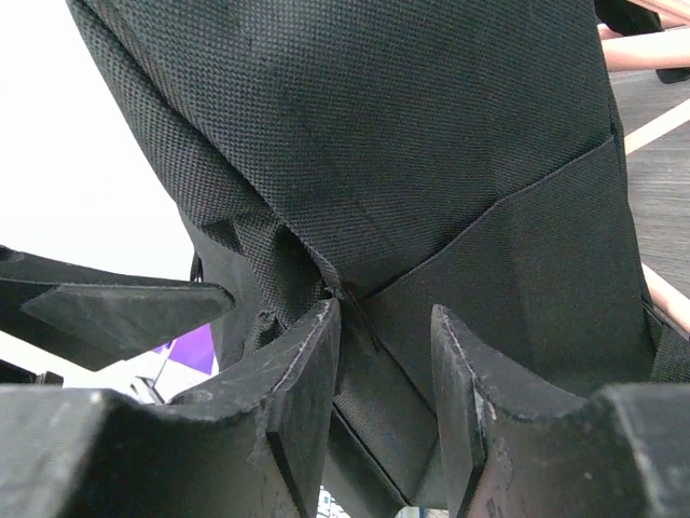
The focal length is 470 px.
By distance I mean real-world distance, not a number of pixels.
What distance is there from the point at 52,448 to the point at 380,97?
0.372 ft

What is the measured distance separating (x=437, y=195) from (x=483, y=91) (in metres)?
0.04

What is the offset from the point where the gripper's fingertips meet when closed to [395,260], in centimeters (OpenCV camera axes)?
(0.5, -1.7, 1.1)

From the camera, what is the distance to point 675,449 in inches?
1.15

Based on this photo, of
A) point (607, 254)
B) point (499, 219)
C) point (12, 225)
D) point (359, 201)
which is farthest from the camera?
point (12, 225)

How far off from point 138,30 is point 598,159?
15.1 cm

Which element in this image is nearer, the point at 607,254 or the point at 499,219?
the point at 499,219

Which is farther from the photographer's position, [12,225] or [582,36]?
[12,225]

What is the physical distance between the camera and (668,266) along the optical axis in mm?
285

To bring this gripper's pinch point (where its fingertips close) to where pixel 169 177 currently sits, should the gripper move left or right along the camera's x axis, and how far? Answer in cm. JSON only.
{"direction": "left", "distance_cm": 5.6}

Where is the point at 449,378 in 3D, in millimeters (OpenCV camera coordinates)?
(23, 26, 99)

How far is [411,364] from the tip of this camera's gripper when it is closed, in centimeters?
5.5

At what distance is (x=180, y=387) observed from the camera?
2.358ft

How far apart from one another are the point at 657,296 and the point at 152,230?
76.1cm

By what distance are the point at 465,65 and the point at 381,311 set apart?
0.09m

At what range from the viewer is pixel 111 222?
77.5 cm

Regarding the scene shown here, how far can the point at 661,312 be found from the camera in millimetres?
223

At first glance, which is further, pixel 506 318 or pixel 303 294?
pixel 506 318

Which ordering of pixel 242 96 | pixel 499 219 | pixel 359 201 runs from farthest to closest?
pixel 499 219
pixel 359 201
pixel 242 96

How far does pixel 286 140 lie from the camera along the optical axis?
12.2 cm

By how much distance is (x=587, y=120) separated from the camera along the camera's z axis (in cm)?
15.5

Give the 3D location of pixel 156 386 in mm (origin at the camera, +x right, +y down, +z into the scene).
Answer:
(-300, 206, 780)

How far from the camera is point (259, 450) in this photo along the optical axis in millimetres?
62

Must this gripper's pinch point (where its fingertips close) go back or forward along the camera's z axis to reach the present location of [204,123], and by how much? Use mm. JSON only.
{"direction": "back", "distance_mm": 34}

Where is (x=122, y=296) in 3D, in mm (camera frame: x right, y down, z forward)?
(-86, 14, 190)

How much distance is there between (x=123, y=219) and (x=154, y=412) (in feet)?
2.68

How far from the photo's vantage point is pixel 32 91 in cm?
68.8
